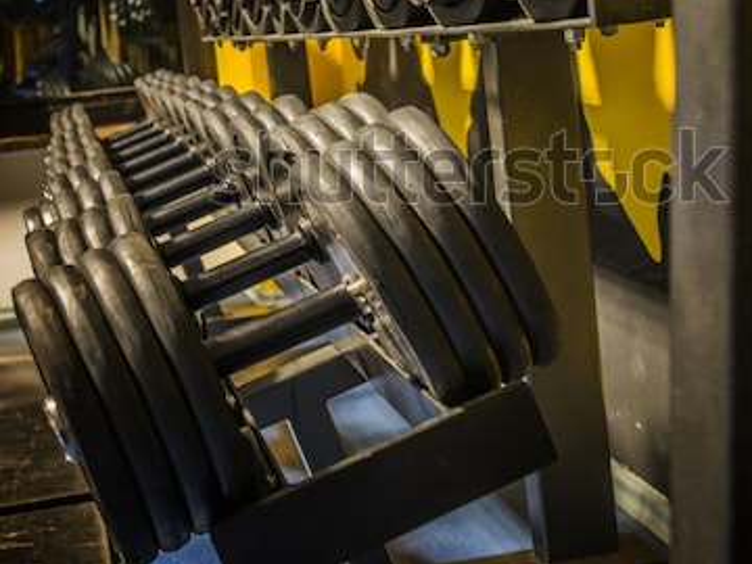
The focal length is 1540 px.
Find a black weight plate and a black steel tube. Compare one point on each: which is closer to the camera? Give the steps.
Black weight plate: at (122, 406), depth ≈ 108.8 cm
Black steel tube: at (280, 329), depth ≈ 120.7 cm
Comparison: 108.8 < 120.7
Closer: black weight plate
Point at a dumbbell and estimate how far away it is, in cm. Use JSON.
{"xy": [199, 362], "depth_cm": 111.7}
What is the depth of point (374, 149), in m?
1.177
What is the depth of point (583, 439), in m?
1.415
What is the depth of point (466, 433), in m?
1.119
